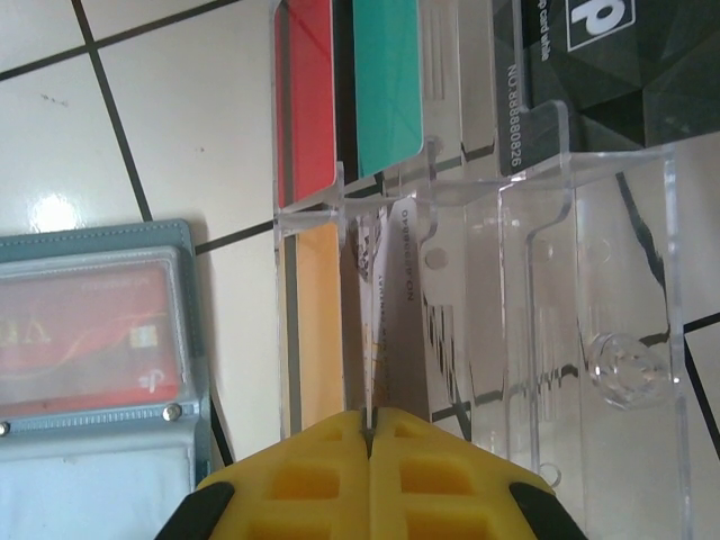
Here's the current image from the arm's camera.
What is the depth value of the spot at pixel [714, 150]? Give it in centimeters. Approx. 18.9 cm.
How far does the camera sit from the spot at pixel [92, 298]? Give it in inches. Approx. 6.9 in.
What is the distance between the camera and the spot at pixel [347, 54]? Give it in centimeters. Approx. 14.6 cm.
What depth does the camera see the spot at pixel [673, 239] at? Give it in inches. Approx. 7.3 in.
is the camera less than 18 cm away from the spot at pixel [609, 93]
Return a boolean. True
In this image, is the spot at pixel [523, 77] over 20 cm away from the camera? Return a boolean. False
